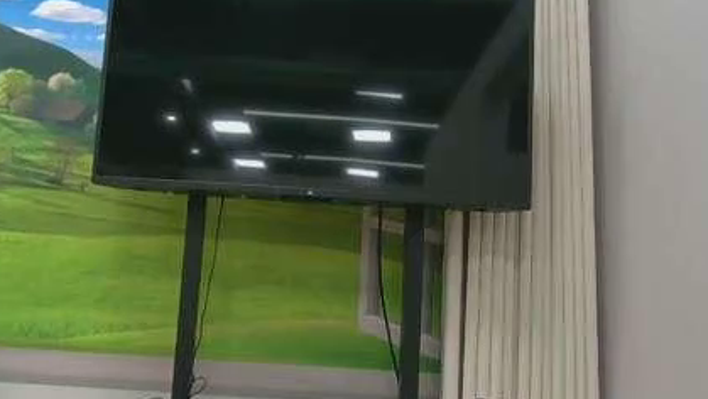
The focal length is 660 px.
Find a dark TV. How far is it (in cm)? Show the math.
Pixel: (267, 76)
Edges: (105, 66), (531, 91)
Size in the image = √((531 − 105)² + (91 − 66)²) = 427 px
Real size ≈ 94.4 cm
Depth = focal length × real size ÷ size in the image = 660 × 94.4 ÷ 427 = 145.9 cm
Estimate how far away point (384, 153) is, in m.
1.445
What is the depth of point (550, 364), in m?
1.509
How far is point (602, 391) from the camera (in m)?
1.538
